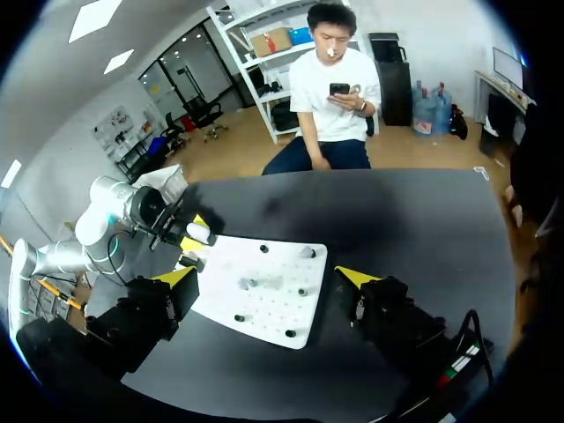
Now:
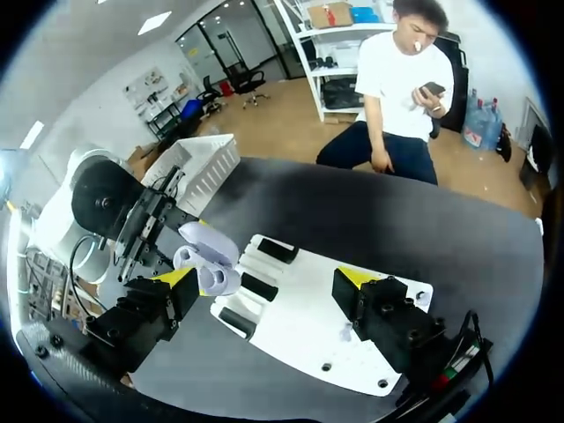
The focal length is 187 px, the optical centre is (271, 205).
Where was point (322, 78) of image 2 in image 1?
[271, 103]
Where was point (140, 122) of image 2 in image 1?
[110, 162]
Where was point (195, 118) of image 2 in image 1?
[160, 155]
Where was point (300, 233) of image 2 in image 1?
[223, 226]
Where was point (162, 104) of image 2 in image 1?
[129, 143]
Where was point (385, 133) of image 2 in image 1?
[321, 142]
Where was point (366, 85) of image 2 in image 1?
[298, 103]
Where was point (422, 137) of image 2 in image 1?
[357, 138]
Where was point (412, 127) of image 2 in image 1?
[346, 130]
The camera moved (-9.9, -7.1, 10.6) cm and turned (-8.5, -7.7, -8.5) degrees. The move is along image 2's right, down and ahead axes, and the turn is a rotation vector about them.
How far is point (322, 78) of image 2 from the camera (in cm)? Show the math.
Same point in image 1: (271, 103)
Lens distortion: too large to triangulate
Estimated depth ≈ 168.0 cm
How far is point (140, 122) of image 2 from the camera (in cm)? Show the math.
Same point in image 1: (110, 162)
Lens distortion: too large to triangulate
Estimated depth ≈ 312.9 cm
